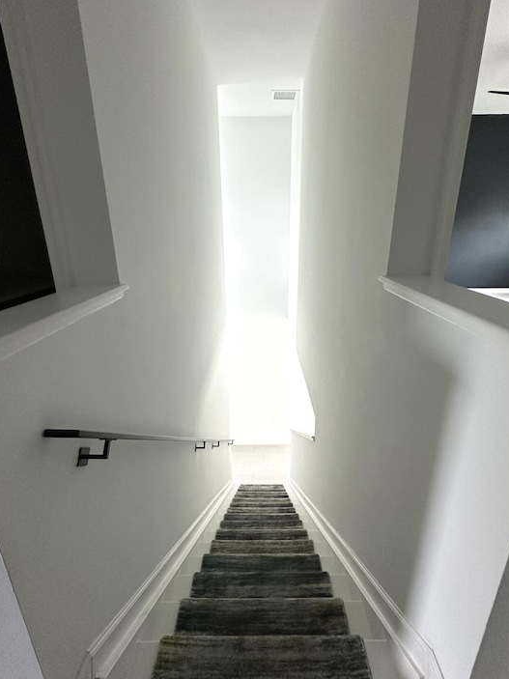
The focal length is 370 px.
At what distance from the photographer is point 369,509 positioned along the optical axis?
74.7 inches

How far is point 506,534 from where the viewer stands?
881 millimetres

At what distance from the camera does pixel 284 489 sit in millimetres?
5701

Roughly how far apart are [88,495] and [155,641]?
0.75m

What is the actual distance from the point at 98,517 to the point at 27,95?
1436 millimetres

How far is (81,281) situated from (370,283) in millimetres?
1324

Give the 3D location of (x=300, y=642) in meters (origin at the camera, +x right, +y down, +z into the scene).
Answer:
(0.18, 1.20, 1.48)

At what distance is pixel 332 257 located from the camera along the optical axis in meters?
2.83

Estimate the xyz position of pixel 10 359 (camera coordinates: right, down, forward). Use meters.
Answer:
(-0.58, 0.05, 0.88)

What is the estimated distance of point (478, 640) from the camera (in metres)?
1.00

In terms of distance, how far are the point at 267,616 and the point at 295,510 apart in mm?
2381

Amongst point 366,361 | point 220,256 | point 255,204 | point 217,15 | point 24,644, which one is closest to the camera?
point 24,644

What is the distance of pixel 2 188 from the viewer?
1644 mm

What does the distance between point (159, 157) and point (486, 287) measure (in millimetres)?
5391

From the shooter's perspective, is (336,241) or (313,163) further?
(313,163)

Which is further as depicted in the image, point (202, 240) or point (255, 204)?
point (255, 204)

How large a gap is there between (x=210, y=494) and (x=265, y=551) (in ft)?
3.98

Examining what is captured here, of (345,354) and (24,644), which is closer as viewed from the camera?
(24,644)

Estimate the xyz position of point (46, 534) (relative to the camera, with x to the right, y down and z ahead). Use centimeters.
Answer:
(-56, 53, 102)

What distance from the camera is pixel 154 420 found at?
194 centimetres

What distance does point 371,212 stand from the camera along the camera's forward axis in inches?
69.5

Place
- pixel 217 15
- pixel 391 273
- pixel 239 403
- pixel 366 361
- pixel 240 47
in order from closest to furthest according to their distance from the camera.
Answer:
pixel 391 273 < pixel 366 361 < pixel 217 15 < pixel 240 47 < pixel 239 403

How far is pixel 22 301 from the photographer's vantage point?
1.52m
